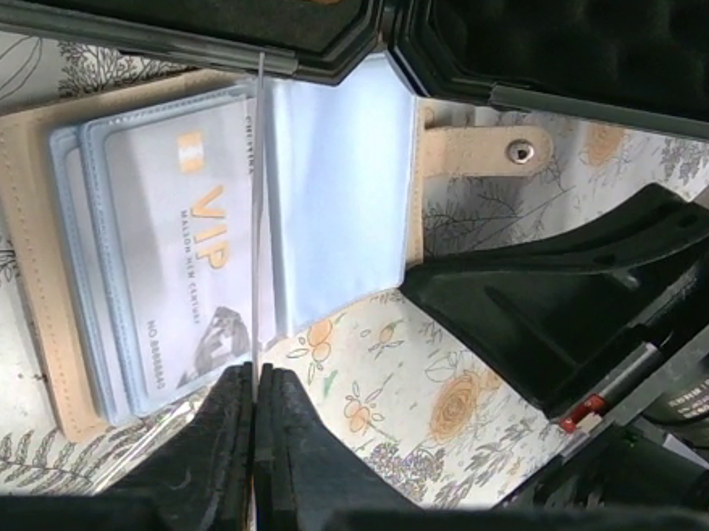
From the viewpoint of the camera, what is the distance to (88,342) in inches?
7.94

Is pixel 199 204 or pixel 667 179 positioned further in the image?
pixel 667 179

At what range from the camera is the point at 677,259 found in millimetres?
284

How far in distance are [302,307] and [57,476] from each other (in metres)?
0.10

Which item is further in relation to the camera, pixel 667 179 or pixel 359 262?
pixel 667 179

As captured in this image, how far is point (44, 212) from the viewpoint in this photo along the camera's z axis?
0.18 meters

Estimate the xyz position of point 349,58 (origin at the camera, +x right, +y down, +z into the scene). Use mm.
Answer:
(-2, -51, 175)

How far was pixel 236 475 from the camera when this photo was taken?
8.4 centimetres

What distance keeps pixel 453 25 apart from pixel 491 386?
0.826 ft

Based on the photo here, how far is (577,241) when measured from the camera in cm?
30.7

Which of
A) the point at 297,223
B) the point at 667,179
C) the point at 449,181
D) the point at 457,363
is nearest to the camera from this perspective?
the point at 297,223

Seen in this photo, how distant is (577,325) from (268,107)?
158mm

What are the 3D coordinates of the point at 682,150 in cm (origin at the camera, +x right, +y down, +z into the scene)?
(20.8, -7.3, 47.5)

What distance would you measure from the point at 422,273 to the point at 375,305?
0.080 feet

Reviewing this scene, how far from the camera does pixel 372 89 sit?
0.24 m

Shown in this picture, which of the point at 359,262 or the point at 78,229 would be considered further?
the point at 359,262

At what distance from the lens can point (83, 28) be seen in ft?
0.41

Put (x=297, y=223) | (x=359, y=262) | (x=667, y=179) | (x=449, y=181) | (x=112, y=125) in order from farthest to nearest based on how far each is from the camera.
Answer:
(x=667, y=179), (x=449, y=181), (x=359, y=262), (x=297, y=223), (x=112, y=125)

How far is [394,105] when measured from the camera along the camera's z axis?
261 millimetres

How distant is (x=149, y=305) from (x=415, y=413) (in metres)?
0.18

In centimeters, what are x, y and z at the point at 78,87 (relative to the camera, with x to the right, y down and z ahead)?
(-7.4, -4.7, 17.9)

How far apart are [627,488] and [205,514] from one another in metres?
0.52

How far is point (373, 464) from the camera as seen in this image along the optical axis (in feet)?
1.12
